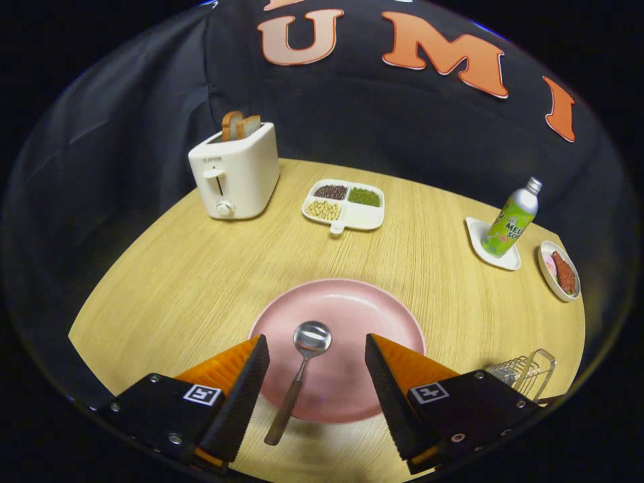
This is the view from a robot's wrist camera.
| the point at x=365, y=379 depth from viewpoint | 195 mm. |
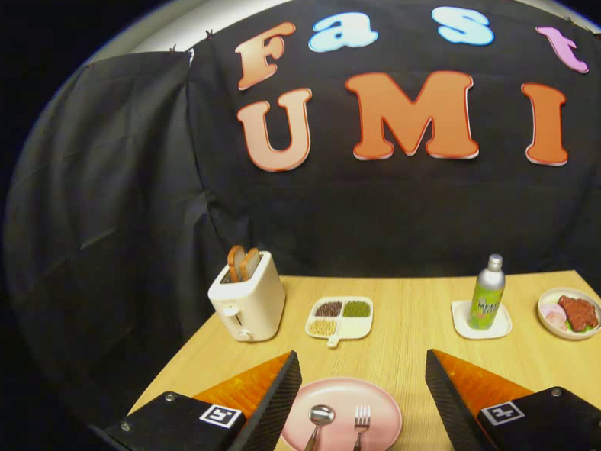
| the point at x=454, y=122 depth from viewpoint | 519 mm. |
